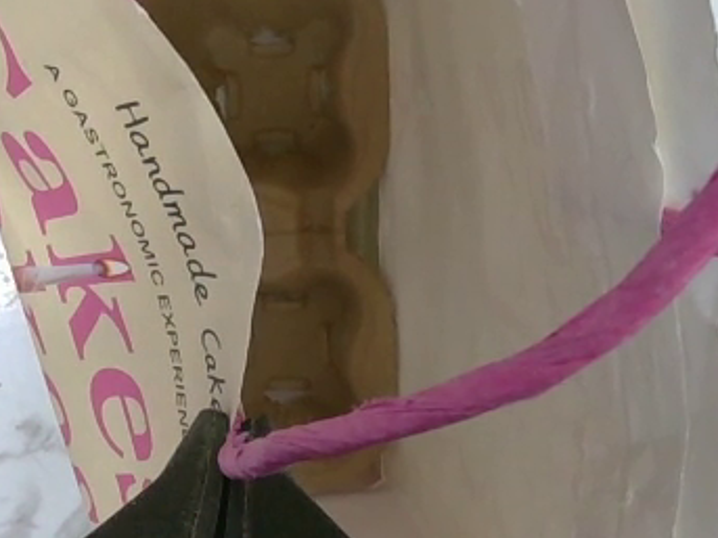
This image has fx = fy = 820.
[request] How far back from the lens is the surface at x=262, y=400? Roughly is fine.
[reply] 37 centimeters
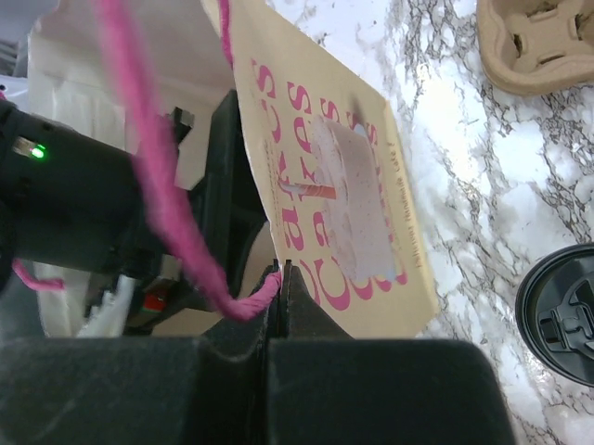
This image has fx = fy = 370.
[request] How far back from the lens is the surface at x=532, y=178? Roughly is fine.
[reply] 33 centimeters
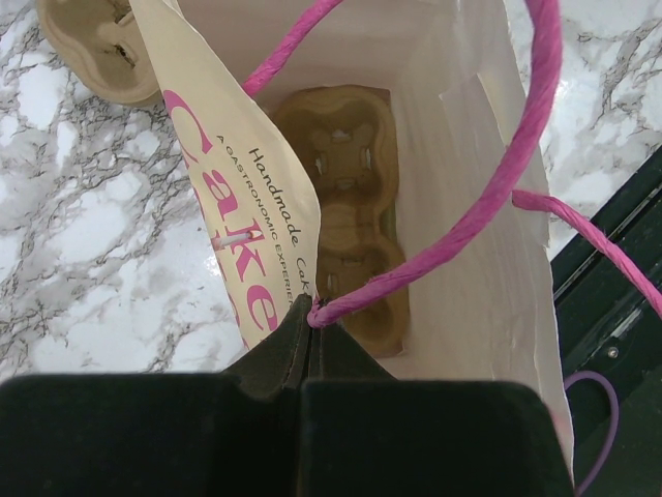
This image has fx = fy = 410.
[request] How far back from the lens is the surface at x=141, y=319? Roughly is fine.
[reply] 39 centimeters
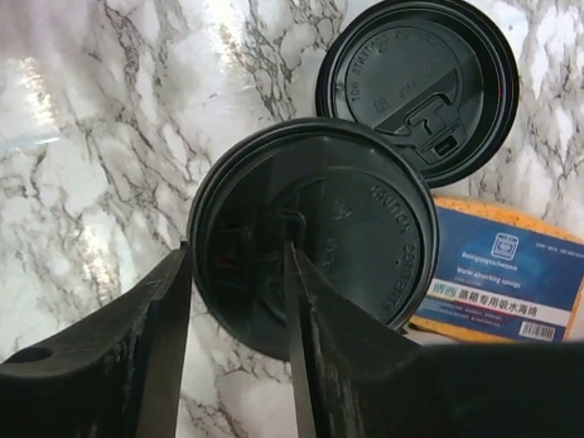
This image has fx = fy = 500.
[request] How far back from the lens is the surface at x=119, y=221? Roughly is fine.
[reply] 28 centimeters
